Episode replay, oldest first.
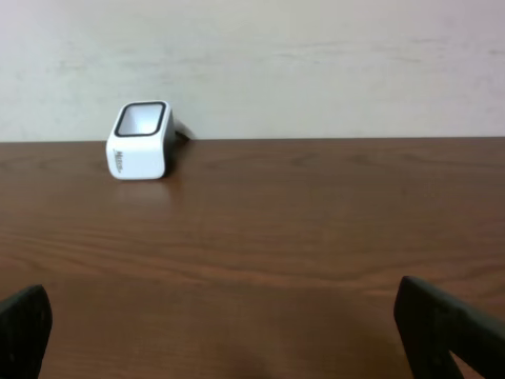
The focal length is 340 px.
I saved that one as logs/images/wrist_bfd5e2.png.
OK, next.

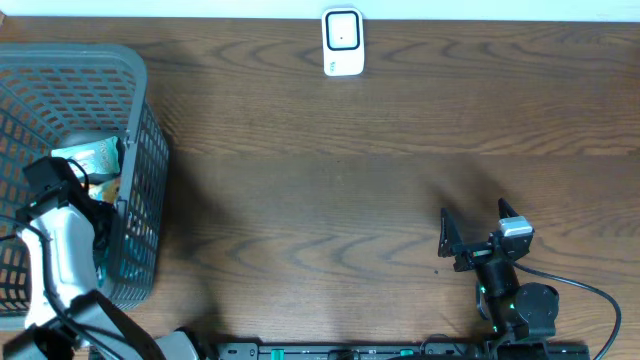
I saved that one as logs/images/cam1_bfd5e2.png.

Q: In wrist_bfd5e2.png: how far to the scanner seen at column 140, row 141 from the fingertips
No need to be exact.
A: 41 cm
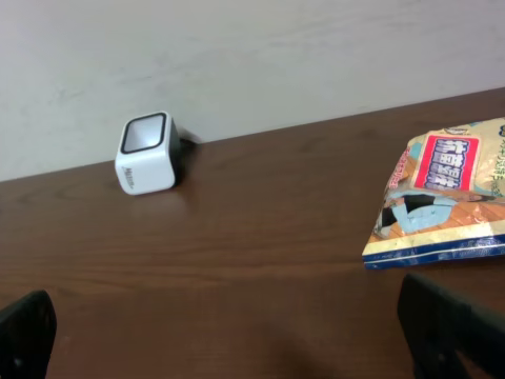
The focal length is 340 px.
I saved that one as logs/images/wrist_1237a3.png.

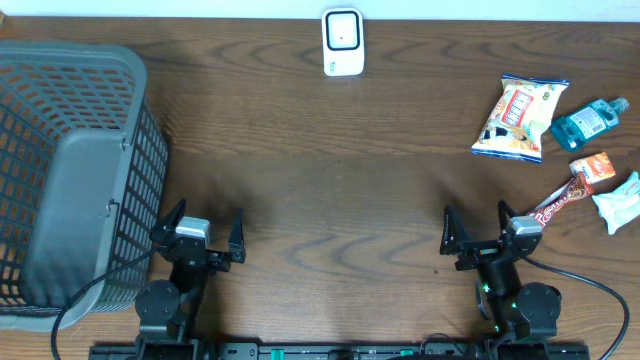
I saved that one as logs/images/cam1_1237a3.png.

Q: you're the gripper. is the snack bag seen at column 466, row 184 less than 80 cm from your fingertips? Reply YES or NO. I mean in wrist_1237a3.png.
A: YES
